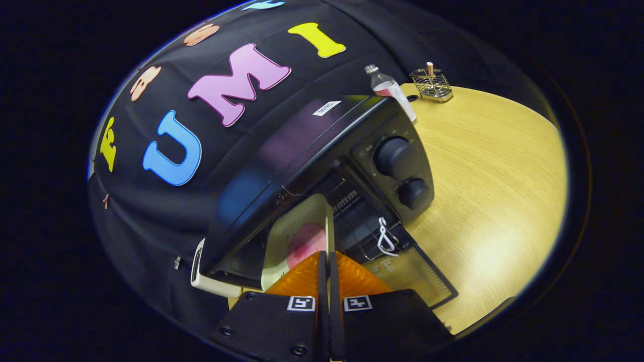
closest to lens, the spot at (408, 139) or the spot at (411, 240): spot at (408, 139)
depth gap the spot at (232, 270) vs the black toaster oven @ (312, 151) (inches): 3
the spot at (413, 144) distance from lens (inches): 5
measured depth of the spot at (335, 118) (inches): 5
